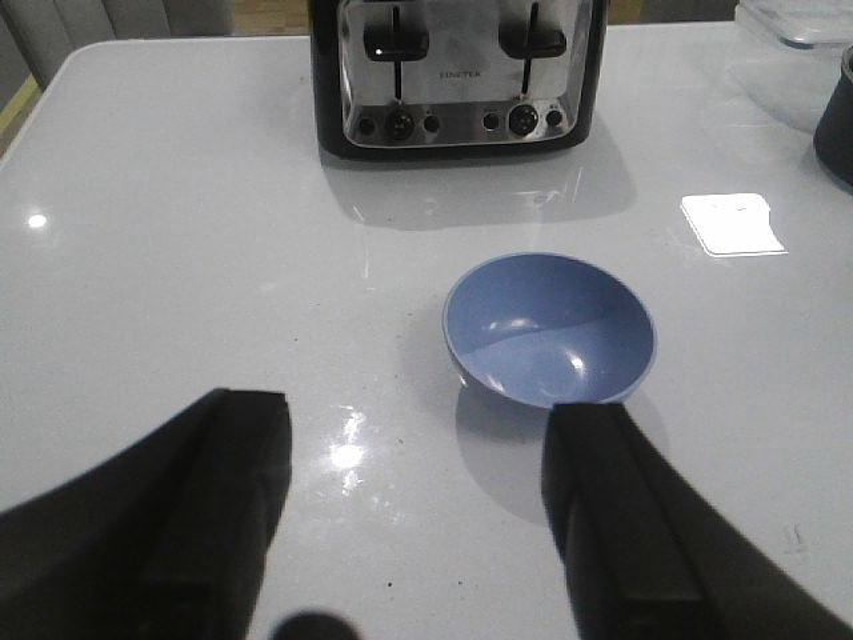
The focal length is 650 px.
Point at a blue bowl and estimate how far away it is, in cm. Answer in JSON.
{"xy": [547, 332], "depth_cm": 47.3}
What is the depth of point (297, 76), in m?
0.762
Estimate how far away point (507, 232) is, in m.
0.568
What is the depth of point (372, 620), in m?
0.344
